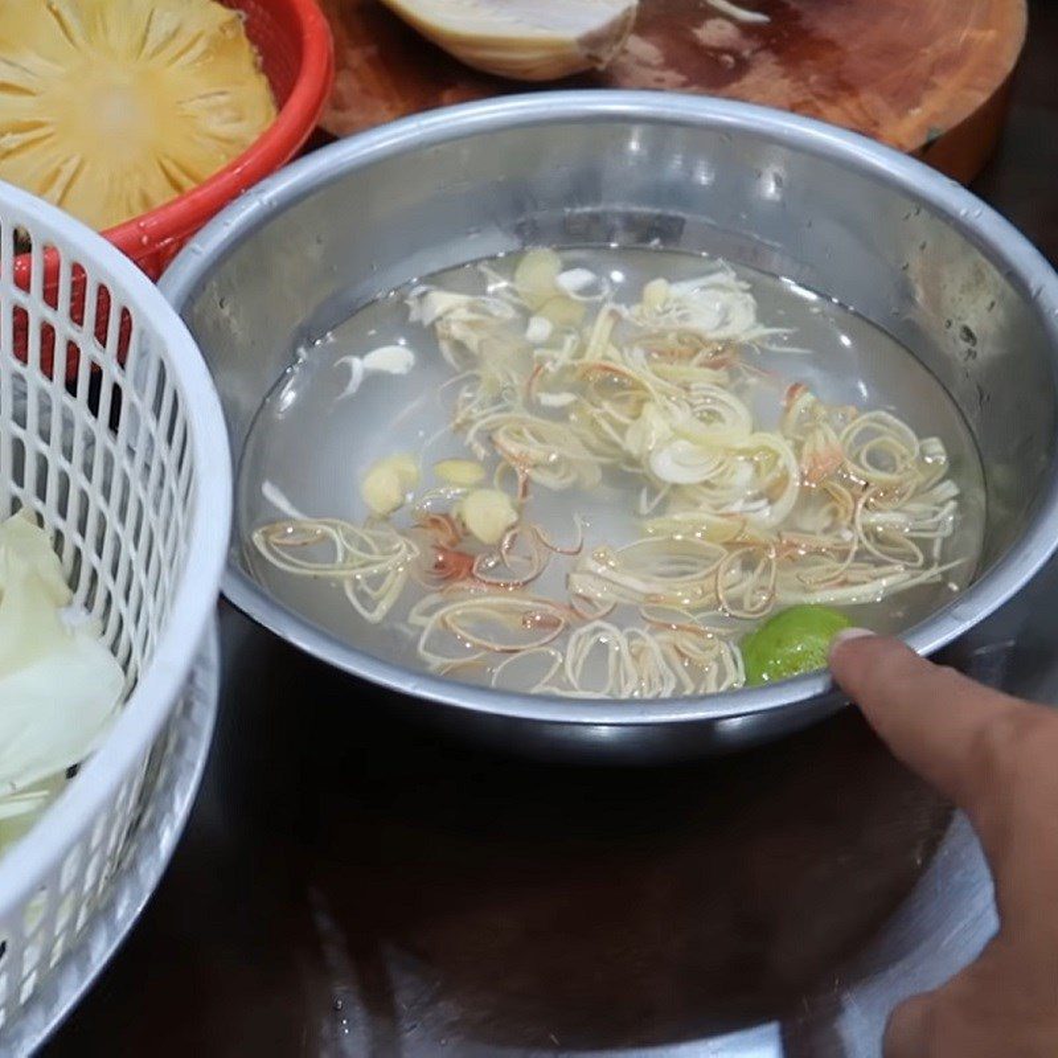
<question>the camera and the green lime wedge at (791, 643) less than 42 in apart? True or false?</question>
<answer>true</answer>
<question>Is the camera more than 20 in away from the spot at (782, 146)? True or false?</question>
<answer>true</answer>
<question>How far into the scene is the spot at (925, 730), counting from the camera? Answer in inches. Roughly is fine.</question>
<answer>about 20 in</answer>
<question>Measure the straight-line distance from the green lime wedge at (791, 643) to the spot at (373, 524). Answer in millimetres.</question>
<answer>about 163 mm</answer>
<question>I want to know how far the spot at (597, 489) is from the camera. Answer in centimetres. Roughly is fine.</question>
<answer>about 70 cm</answer>
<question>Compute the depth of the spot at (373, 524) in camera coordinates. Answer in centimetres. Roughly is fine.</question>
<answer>about 69 cm</answer>
